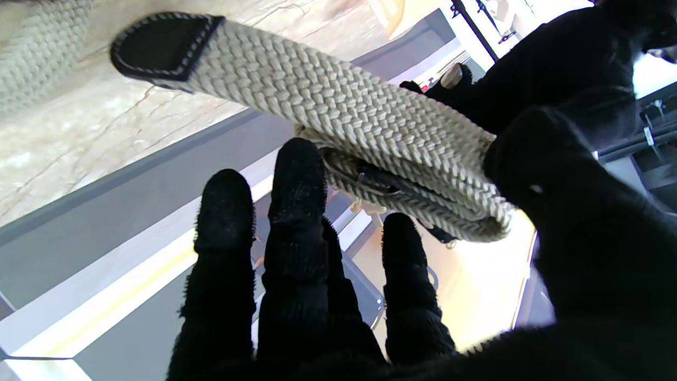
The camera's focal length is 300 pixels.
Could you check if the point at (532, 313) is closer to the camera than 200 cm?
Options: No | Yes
Yes
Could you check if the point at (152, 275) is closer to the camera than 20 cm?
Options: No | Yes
No
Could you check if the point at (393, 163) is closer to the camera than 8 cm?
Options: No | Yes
No
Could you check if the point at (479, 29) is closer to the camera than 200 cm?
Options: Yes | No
Yes
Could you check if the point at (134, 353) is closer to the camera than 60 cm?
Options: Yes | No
Yes
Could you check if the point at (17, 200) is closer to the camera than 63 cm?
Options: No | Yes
Yes
